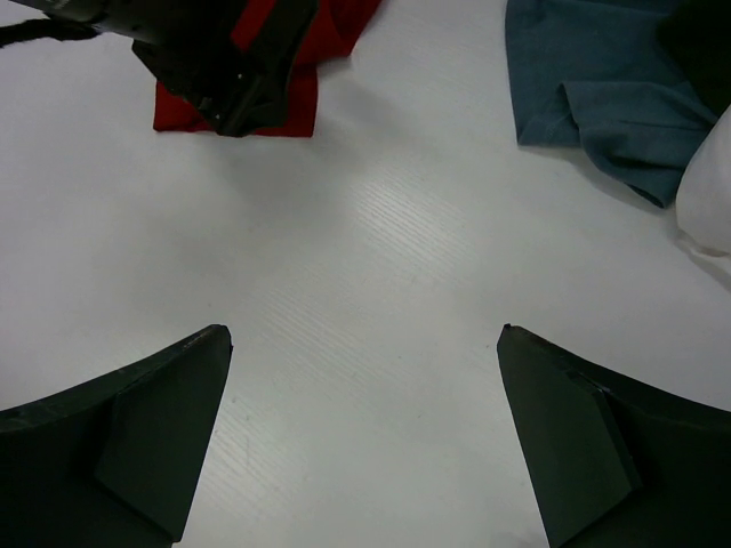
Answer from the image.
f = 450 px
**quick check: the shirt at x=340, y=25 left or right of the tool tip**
left

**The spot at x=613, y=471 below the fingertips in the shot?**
yes

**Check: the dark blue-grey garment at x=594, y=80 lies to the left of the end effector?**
no

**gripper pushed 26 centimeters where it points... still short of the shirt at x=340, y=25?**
yes

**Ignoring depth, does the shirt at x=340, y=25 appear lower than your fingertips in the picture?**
no

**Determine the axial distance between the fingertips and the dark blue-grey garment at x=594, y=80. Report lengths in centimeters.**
25.1 centimeters

